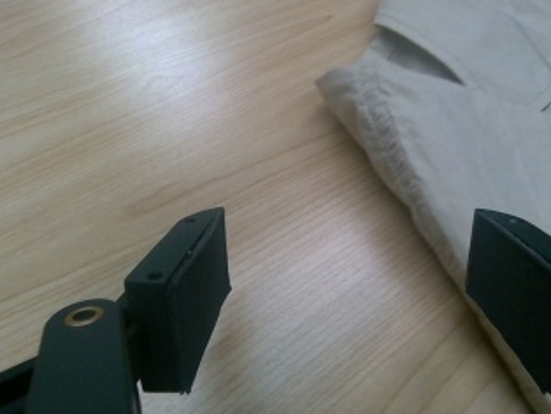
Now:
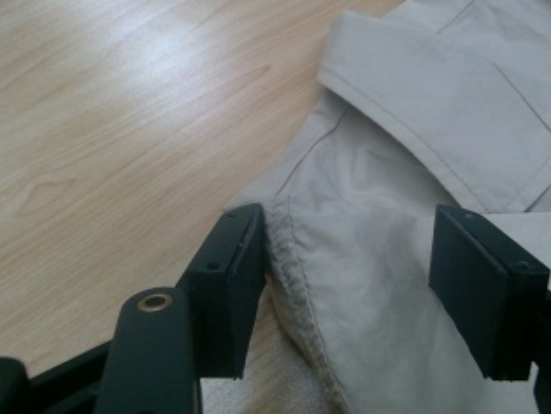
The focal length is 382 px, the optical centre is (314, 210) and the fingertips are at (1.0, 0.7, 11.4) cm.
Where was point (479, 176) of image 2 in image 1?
[500, 89]
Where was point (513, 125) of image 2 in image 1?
[524, 60]
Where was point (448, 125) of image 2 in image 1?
[477, 53]
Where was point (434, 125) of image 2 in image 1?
[467, 52]
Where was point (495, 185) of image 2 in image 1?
[512, 97]
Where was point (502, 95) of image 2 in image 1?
[517, 39]
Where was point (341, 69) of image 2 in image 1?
[396, 14]
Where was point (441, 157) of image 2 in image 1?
[472, 74]
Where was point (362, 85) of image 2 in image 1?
[413, 24]
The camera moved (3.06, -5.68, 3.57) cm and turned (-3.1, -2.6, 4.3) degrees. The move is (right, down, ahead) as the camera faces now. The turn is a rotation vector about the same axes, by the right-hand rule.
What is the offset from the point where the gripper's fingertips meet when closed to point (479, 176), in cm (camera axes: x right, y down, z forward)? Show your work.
Match in image 1: (500, 89)
Lens distortion: small
Corrected for the turn = (500, 89) rotated by (3.1, 2.6, -4.3) degrees = (515, 48)
Shift in y = 48 - 176 = -128 px
Pixels from centre = 48 - 210 = -162 px
Depth = (focal length × move down - pixels from centre × move ahead) / shift = (382 × (-5.68) - (-162) × 3.57) / (-128) = (-2169.76 - (-578.34)) / (-128) = -1591.42 / (-128) = 12.4 cm
Right of the camera = (x - centre x) × depth / focal length = (479 - 314) × 12.4 / 382 = 5.4 cm
Down from the camera = (y - centre y) × depth / focal length = (176 - 210) × 12.4 / 382 = -1.1 cm
Offset = (right, down, depth) - fingertips = (5.4, -1.1, 12.4) - (1.0, 0.7, 11.4) = (4.4, -1.8, 1.0) cm
Would closing now pinch that exact spot? no
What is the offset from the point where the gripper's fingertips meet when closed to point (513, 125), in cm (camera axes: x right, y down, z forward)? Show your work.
Match in image 1: (524, 60)
Lens distortion: small
Corrected for the turn = (524, 60) rotated by (3.1, 2.6, -4.3) degrees = (539, 14)
Shift in y = 14 - 125 = -111 px
Pixels from centre = 14 - 210 = -196 px
Depth = (focal length × move down - pixels from centre × move ahead) / shift = (382 × (-5.68) - (-196) × 3.57) / (-111) = (-2169.76 - (-699.72)) / (-111) = -1470.04 / (-111) = 13.2 cm
Right of the camera = (x - centre x) × depth / focal length = (513 - 314) × 13.2 / 382 = 6.9 cm
Down from the camera = (y - centre y) × depth / focal length = (125 - 210) × 13.2 / 382 = -2.9 cm
Offset = (right, down, depth) - fingertips = (6.9, -2.9, 13.2) - (1.0, 0.7, 11.4) = (5.9, -3.6, 1.8) cm
Would closing now pinch that exact spot? no
